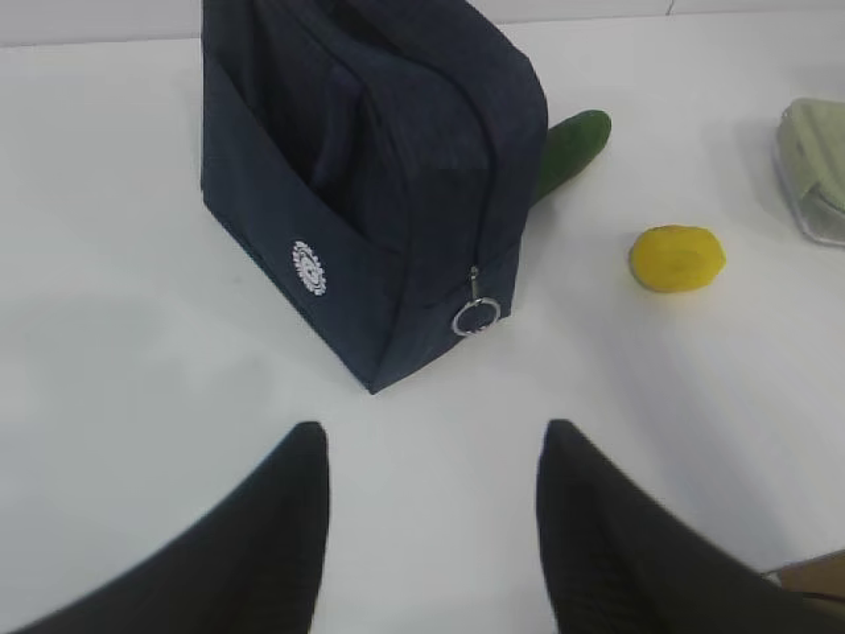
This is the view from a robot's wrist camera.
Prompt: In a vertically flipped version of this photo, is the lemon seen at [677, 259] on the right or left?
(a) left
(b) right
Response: (b) right

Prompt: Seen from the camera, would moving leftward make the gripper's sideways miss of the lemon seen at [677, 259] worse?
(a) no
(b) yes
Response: (b) yes

